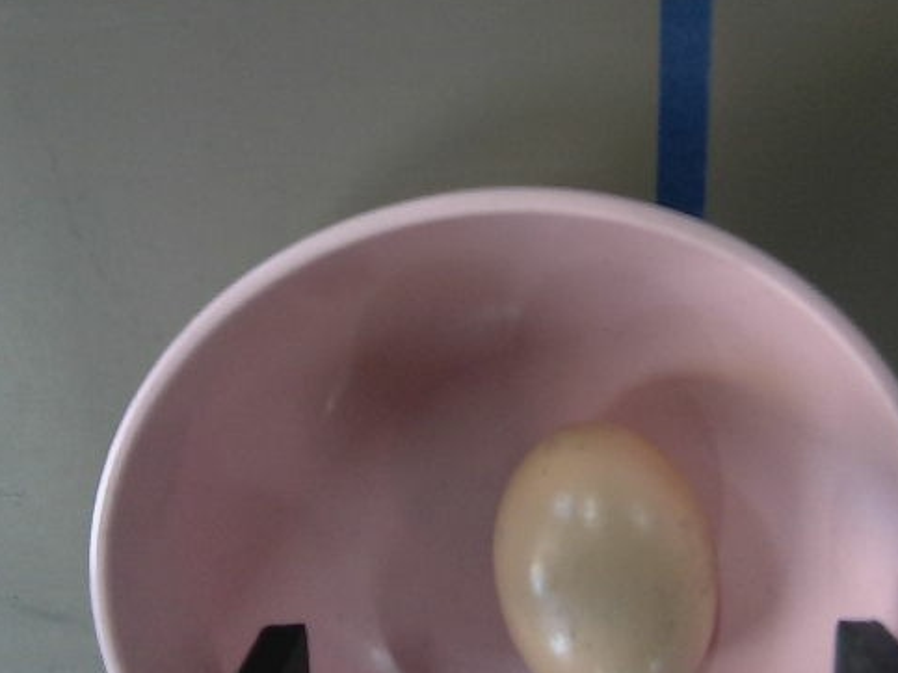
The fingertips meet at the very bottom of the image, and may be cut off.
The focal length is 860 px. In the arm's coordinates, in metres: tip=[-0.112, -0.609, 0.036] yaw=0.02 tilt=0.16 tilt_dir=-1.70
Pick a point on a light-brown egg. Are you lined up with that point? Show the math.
Light-brown egg: pixel (608, 569)
Going straight down, the gripper lands at: (566, 642)
Gap right in the image ≈ 0.008 m
Gap up in the image ≈ 0.015 m
Image right, in the arm's axes = (cos(yaw), sin(yaw)) = (cos(0.02), sin(0.02)) = (1.000, 0.020)
Image up, in the arm's axes = (-sin(yaw), cos(yaw)) = (-0.020, 1.000)
Move = gap right × image right + gap up × image up = 0.008 × (1.000, 0.020) + 0.015 × (-0.020, 1.000) = (0.008, 0.015) m
Target = tip + move = (-0.112, -0.609) + (0.008, 0.015) = (-0.104, -0.594) m
Length of the move = √(0.008² + 0.015²) = 0.017 m
Lined up (within 0.02 m)? 0.017 < 0.02, so yes
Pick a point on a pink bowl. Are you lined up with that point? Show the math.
Pink bowl: pixel (274, 348)
Going straight down, the gripper lands at: (566, 642)
Gap right in the image ≈ -0.049 m
Gap up in the image ≈ 0.059 m
Image right, in the arm's axes = (cos(yaw), sin(yaw)) = (cos(0.02), sin(0.02)) = (1.000, 0.020)
Image up, in the arm's axes = (-sin(yaw), cos(yaw)) = (-0.020, 1.000)
Move = gap right × image right + gap up × image up = -0.049 × (1.000, 0.020) + 0.059 × (-0.020, 1.000) = (-0.050, 0.058) m
Target = tip + move = (-0.112, -0.609) + (-0.050, 0.058) = (-0.162, -0.551) m
Length of the move = √((-0.050)² + 0.058²) = 0.077 m
Lined up (within 0.02 m)? 0.077 ≥ 0.02, so no
